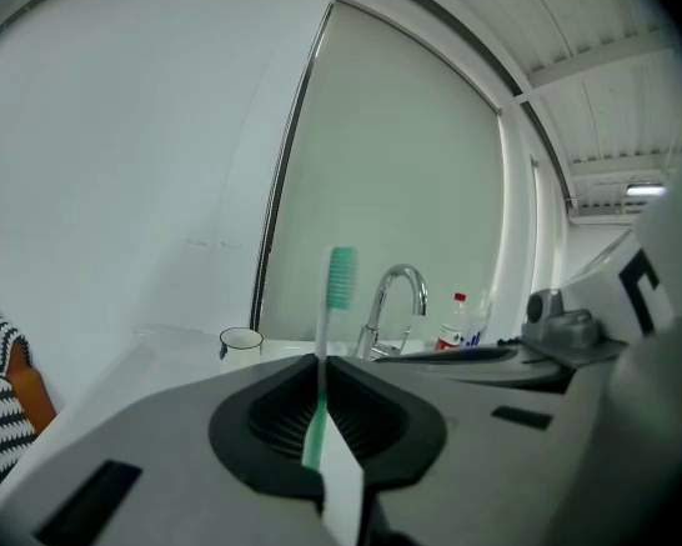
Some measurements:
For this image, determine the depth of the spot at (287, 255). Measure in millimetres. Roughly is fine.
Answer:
~547mm.
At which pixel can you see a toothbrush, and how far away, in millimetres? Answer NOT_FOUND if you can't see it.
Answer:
(322, 364), 103mm
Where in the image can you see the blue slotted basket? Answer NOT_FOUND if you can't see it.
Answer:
NOT_FOUND
